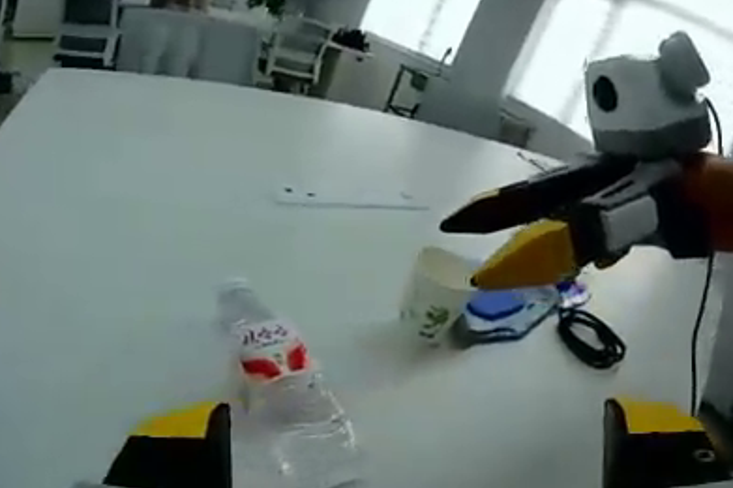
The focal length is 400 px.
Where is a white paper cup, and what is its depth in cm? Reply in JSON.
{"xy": [437, 291], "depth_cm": 34.9}
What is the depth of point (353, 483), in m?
0.228
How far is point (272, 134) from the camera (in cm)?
71.5
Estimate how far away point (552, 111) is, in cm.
273.1
